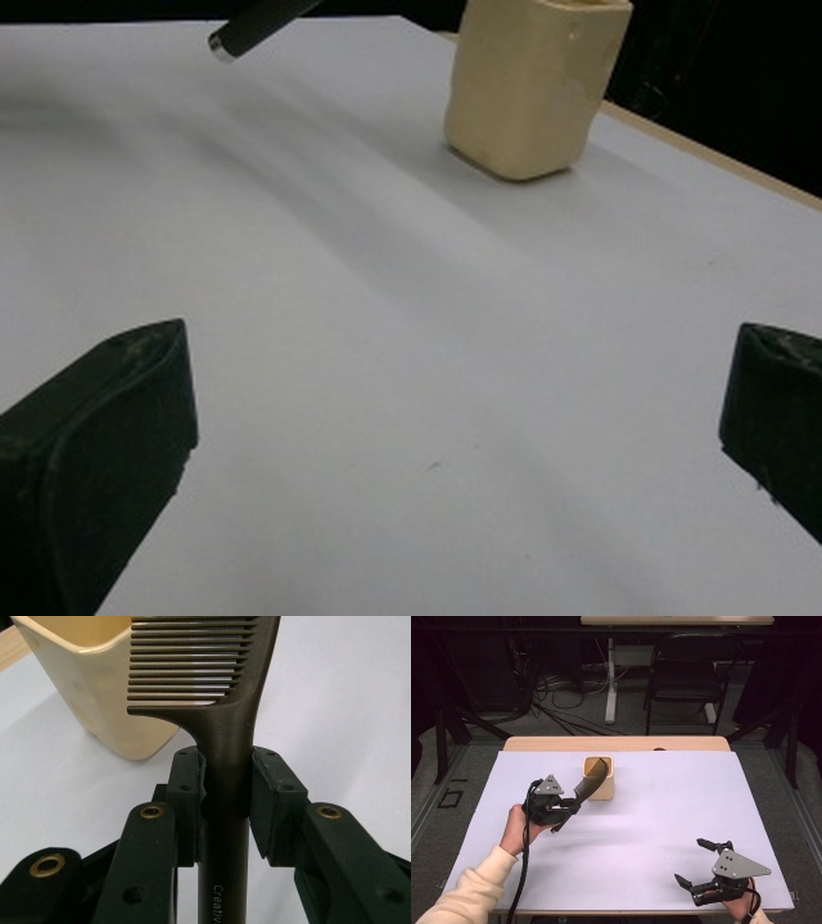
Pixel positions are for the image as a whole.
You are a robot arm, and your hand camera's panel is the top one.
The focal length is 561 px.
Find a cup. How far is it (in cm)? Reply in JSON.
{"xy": [533, 78], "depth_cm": 32.4}
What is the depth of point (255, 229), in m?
0.290
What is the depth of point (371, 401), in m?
0.210
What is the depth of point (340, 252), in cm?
28.4
